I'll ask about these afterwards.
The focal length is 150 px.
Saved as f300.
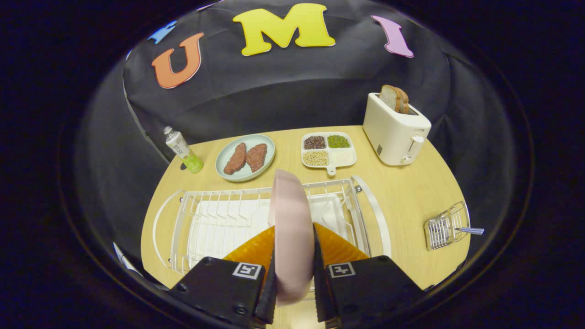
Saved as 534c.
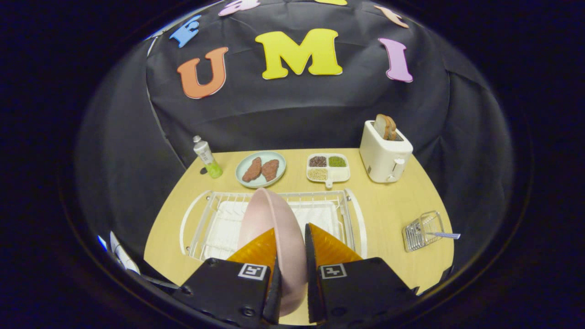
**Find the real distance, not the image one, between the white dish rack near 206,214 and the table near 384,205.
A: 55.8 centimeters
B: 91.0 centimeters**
A

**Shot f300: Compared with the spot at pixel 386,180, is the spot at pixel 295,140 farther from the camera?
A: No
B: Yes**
B

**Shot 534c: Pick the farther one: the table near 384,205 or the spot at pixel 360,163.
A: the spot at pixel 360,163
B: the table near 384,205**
A

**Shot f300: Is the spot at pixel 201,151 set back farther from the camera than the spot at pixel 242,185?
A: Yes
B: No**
A

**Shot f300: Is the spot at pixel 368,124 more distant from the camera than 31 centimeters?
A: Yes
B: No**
A

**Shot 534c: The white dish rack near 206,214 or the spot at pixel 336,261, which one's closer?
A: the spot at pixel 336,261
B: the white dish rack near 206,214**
A

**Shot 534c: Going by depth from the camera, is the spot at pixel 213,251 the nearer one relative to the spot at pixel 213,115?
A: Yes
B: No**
A

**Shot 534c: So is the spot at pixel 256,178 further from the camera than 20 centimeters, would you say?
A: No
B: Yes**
B

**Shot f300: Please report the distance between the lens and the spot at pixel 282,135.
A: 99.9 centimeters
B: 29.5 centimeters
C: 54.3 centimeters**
C

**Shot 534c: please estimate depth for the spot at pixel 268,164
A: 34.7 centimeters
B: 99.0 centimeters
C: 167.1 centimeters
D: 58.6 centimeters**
D

